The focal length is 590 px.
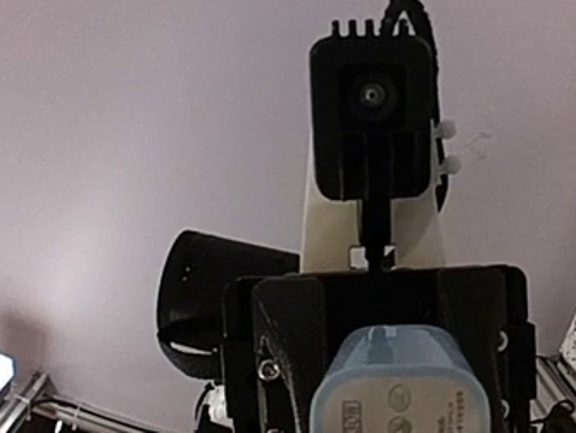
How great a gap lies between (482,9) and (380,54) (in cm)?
61.5

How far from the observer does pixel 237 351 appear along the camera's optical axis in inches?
7.61

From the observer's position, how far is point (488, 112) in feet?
2.40

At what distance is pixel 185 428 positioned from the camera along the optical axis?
2.806 ft

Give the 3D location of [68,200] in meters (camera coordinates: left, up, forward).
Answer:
(0.303, 0.016, 0.777)

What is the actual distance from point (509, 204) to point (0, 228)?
72.0 cm

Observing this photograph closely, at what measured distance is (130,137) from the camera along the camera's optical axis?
0.75m

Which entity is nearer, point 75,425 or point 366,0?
point 366,0

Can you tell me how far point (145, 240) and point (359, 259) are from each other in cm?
62.2

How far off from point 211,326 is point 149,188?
0.54m

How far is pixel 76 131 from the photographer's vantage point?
29.63 inches

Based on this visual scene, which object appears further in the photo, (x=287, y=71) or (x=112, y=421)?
(x=112, y=421)

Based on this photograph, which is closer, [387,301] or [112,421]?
[387,301]

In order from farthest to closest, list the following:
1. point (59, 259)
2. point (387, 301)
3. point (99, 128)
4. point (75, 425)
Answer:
point (75, 425) → point (59, 259) → point (99, 128) → point (387, 301)

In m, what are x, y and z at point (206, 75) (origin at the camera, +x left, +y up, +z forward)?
(0.106, 0.176, 0.728)

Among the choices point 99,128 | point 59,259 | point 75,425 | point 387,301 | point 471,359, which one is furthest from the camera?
point 75,425

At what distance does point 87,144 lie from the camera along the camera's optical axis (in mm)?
757

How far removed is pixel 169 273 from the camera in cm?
26.1

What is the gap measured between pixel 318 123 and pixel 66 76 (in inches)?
25.83

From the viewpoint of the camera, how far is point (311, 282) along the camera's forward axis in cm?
17.2

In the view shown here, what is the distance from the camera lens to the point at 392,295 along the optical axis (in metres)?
0.18

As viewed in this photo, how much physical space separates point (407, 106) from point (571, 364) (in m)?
0.70

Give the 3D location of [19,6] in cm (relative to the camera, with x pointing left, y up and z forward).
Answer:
(37.3, 27.0, 71.3)
